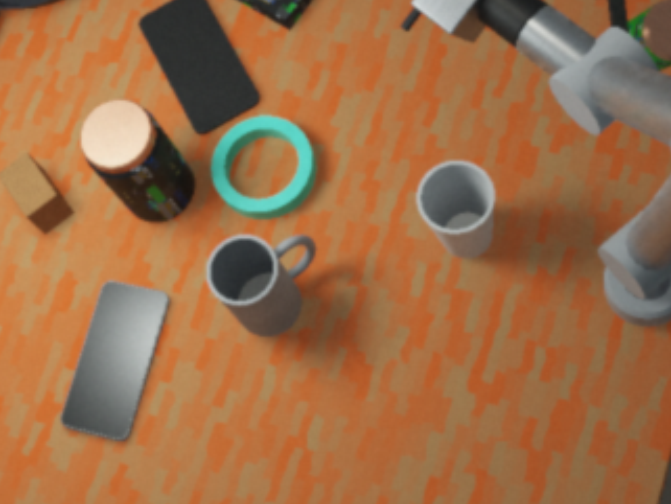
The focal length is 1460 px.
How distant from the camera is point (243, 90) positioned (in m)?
1.492

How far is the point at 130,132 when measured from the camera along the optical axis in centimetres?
134.2

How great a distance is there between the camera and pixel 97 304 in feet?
4.745

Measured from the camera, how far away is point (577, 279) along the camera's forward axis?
137.6 centimetres

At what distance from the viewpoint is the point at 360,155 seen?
4.773 ft

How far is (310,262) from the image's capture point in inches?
54.86

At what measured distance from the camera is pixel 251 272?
1.418 metres

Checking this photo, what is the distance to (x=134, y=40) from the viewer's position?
154.4 centimetres

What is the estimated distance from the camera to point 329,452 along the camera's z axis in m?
1.366
